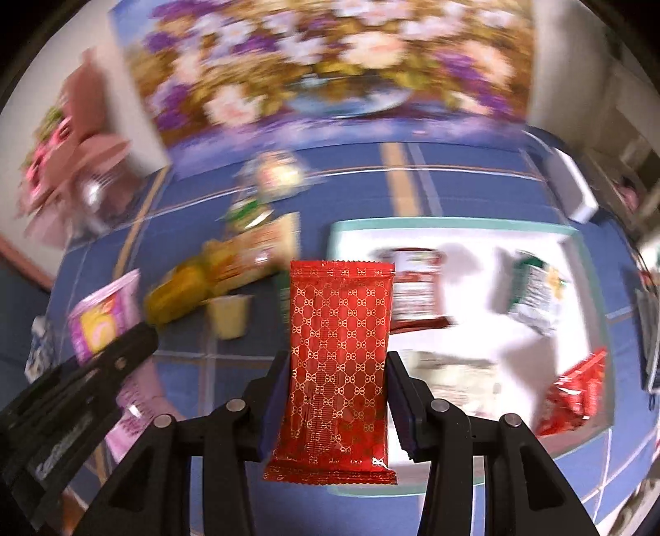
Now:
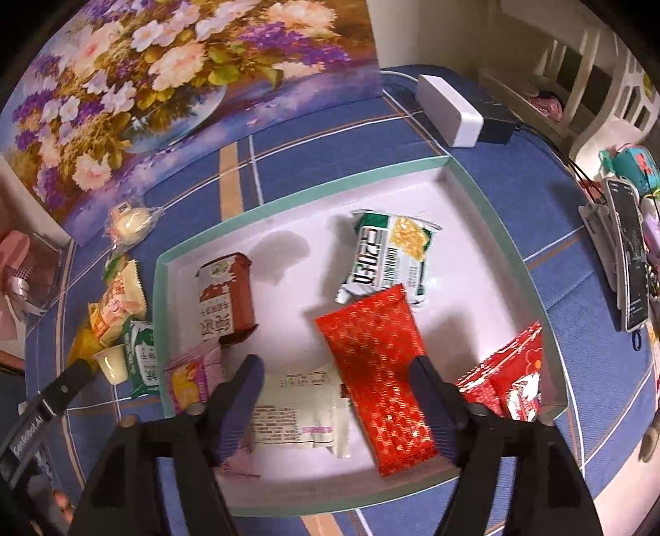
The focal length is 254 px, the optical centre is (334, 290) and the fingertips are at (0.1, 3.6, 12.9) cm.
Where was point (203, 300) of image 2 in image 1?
[402, 281]
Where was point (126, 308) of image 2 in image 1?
[281, 260]
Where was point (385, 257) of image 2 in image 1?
[544, 292]
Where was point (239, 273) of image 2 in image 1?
[438, 268]
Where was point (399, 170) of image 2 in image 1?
[547, 229]
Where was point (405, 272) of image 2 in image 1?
[552, 307]
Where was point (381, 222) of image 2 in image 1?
[542, 265]
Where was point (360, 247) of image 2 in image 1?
[527, 279]
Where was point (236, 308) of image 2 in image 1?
[440, 298]
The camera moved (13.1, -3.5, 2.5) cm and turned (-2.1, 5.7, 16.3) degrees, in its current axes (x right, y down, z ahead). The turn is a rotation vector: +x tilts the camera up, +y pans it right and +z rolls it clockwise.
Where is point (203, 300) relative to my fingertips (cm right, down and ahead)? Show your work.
Match in image 1: (402, 281)
Lens distortion: too large to triangulate
Estimated depth ≈ 18.1 cm
Right of the camera ≈ -10.3 cm
Down from the camera ≈ 0.8 cm
Offset = (right, down, depth) - fingertips = (-10.3, 0.8, 18.1) - (0.1, 3.6, 12.9) = (-10.4, -2.8, 5.2) cm
Between the fingers? no
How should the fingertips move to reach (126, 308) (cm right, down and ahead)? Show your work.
Match in image 1: (281, 260)
Lens distortion: too large to triangulate
Estimated depth ≈ 19.3 cm
Right of the camera ≈ -21.0 cm
Down from the camera ≈ 1.8 cm
Offset = (right, down, depth) - fingertips = (-21.0, 1.8, 19.3) - (0.1, 3.6, 12.9) = (-21.1, -1.8, 6.4) cm
Between the fingers? no
